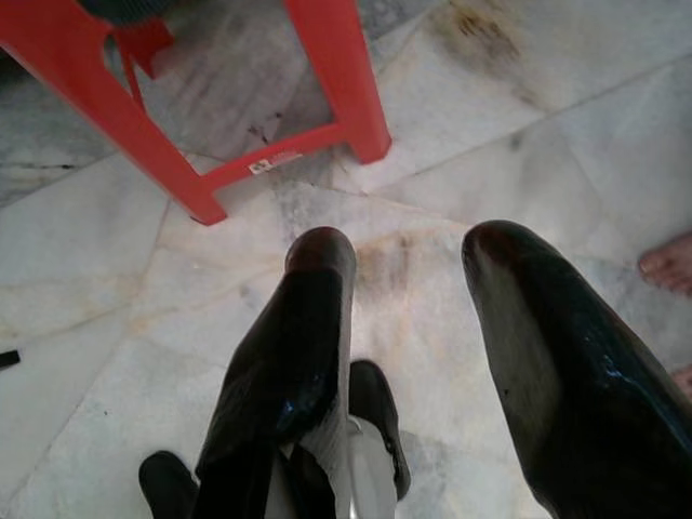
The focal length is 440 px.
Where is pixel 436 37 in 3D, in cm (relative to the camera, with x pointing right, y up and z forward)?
(14.7, 36.1, 71.4)

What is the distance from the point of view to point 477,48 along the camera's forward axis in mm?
704

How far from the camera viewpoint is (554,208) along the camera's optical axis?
2.141 ft

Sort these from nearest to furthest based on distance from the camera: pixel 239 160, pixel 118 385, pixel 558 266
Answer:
pixel 558 266 → pixel 239 160 → pixel 118 385

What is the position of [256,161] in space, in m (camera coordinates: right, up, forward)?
(-0.119, 0.126, 0.577)

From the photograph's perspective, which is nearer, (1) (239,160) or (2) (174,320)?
(1) (239,160)

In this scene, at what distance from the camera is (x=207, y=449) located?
0.206 feet

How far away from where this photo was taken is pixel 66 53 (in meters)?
0.337

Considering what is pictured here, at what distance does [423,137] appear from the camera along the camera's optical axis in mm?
687

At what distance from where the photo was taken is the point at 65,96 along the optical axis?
15.12 inches

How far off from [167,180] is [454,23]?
0.524 m

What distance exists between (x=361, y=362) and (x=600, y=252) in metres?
0.385

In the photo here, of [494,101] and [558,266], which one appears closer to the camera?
[558,266]

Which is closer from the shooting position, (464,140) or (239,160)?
(239,160)

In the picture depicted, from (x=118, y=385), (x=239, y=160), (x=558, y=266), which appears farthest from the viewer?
(x=118, y=385)

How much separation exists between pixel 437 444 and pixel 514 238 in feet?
1.963

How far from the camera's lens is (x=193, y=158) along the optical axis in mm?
724

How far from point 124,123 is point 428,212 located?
0.423 metres

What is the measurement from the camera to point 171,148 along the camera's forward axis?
50.0 centimetres

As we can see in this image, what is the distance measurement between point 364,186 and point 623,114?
41.1 centimetres

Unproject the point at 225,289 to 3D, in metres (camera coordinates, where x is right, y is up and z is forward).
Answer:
(-0.189, -0.050, 0.682)

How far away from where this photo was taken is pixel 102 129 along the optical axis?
43.6cm

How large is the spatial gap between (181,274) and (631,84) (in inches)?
30.06
